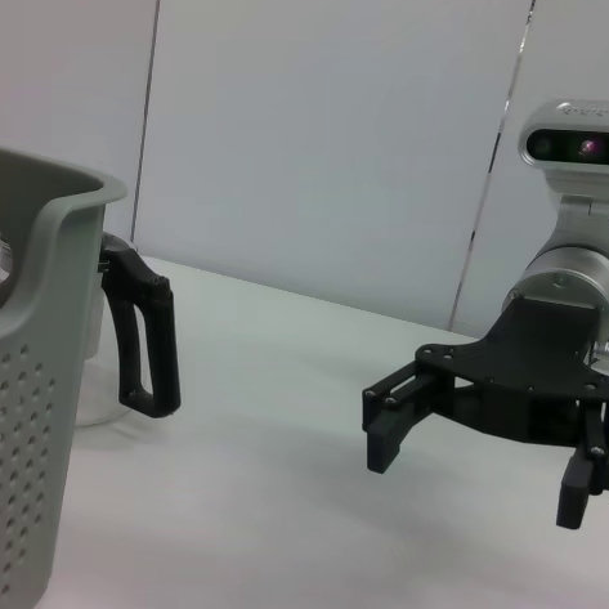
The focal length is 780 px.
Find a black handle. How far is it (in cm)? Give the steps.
Location: (131, 286)
Edge pixels: (131, 248), (156, 417)
Size in pixels = √((156 - 131)² + (417 - 248)²) = 171 px
Physical size ≈ 11.1 cm
Distance = focal length · physical size / size in pixels = 780 · 11.1 / 171 = 50.6 cm
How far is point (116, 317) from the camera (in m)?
0.50
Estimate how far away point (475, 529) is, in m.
0.48
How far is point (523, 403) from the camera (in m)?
0.37
